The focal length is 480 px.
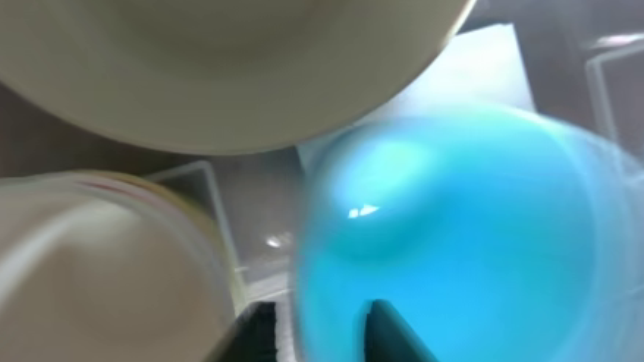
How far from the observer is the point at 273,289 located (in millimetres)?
226

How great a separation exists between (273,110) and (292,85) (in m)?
0.02

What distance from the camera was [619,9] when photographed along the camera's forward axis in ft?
0.84

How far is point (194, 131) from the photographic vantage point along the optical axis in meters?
0.14

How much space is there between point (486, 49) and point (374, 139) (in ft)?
0.26

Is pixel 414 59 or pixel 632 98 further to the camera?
pixel 632 98

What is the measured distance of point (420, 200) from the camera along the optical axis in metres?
0.21

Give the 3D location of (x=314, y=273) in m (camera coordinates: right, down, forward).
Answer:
(-0.004, 0.042, 0.220)

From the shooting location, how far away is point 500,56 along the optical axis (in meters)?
0.24

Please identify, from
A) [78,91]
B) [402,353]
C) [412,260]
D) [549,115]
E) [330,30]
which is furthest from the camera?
[549,115]

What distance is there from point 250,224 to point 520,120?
0.477 ft

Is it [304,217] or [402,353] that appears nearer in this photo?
[402,353]

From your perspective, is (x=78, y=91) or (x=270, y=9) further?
(x=270, y=9)

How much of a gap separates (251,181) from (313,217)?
33 mm

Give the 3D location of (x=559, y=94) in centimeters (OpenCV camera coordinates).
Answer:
(12.5, -4.6, 25.1)

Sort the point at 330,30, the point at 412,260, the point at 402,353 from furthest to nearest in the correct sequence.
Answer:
1. the point at 412,260
2. the point at 330,30
3. the point at 402,353

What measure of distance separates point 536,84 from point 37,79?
0.23m

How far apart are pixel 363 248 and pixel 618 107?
165 mm

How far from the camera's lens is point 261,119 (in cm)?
14.6

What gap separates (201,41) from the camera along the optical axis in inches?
7.32

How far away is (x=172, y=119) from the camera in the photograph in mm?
140

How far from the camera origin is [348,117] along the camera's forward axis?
0.14 metres

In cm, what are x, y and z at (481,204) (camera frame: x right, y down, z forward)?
(6.8, 1.0, 20.6)
